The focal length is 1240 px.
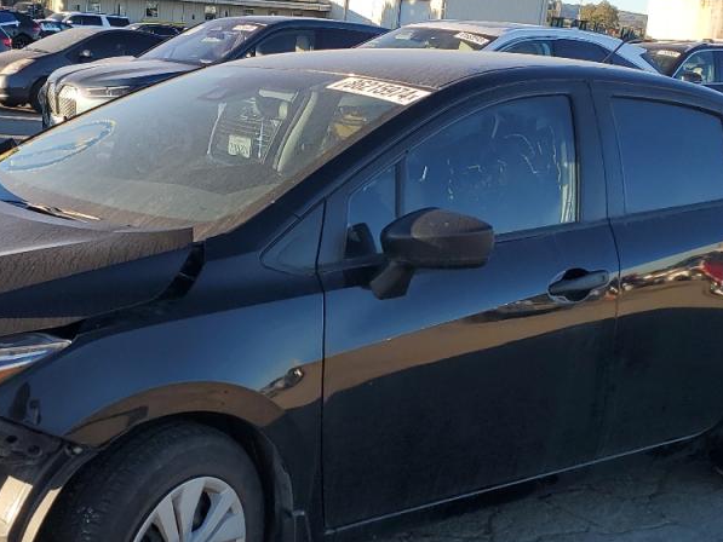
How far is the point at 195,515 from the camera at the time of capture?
326cm

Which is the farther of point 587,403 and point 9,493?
point 587,403

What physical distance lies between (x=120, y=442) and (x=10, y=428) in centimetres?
32

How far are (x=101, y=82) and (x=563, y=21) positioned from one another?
53.0m

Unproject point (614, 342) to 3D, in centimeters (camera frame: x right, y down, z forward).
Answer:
(87, 25, 439)

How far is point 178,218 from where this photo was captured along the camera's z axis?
3.70 metres

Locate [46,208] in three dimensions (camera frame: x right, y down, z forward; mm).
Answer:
(-1001, -200, 3897)

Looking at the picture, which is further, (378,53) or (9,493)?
(378,53)

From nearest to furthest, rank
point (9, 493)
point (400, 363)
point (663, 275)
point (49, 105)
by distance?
point (9, 493) < point (400, 363) < point (663, 275) < point (49, 105)

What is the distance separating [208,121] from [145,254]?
113 cm

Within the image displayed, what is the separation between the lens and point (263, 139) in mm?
4084

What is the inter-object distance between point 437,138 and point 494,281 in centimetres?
49

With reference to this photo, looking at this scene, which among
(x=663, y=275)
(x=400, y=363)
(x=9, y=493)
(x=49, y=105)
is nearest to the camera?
(x=9, y=493)

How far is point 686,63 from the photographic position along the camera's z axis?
16660 mm

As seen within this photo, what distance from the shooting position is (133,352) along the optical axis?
3077 mm

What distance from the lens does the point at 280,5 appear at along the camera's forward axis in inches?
2413

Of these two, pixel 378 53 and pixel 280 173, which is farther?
pixel 378 53

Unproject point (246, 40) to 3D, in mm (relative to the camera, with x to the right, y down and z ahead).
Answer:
(-1249, -2483, 13488)

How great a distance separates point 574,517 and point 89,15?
35644 mm

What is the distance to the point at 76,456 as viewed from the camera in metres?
2.98

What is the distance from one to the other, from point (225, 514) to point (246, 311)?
1.82 ft

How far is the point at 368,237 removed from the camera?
373 centimetres

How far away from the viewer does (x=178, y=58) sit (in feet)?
44.9
